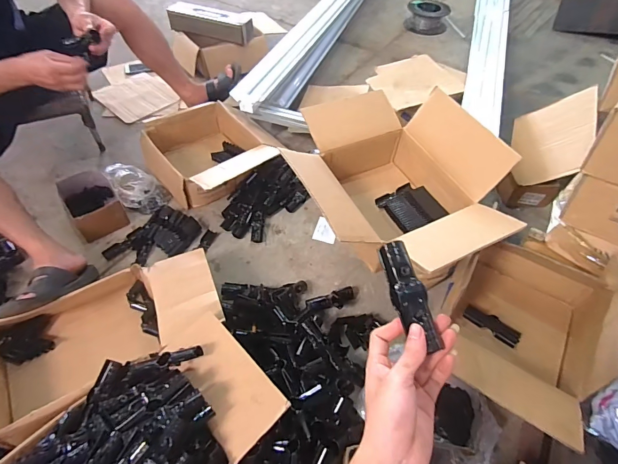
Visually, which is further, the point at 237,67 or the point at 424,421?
the point at 237,67

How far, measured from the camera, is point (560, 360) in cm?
87.9

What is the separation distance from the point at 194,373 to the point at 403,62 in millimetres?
1426

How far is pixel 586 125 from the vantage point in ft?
3.60

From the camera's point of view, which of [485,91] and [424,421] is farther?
[485,91]

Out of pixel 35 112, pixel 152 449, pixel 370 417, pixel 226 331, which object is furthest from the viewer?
pixel 35 112

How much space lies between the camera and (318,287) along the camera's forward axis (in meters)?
1.04

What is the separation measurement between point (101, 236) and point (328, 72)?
1268 mm

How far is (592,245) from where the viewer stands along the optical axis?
0.84 metres

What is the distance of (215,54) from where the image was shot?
162.7cm

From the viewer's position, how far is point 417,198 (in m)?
1.04

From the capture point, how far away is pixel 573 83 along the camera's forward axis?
171.0 centimetres

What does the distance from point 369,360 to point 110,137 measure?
1.33m

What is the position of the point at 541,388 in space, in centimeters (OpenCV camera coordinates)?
(45.2, 30.5, 73.3)

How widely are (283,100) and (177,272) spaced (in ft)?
2.69

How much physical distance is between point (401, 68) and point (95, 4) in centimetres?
109.7

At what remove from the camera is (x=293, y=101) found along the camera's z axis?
1.46 metres

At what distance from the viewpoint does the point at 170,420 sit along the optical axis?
2.017 ft

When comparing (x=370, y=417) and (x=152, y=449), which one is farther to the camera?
(x=152, y=449)

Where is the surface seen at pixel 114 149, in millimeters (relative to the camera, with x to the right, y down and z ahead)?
(-703, -296, 1356)

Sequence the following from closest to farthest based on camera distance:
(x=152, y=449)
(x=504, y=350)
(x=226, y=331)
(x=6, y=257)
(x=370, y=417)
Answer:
(x=370, y=417) < (x=152, y=449) < (x=226, y=331) < (x=504, y=350) < (x=6, y=257)

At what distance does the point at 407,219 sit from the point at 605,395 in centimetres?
56.2

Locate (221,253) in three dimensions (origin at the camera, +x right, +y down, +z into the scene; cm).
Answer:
(-25.6, 6.4, 110.4)
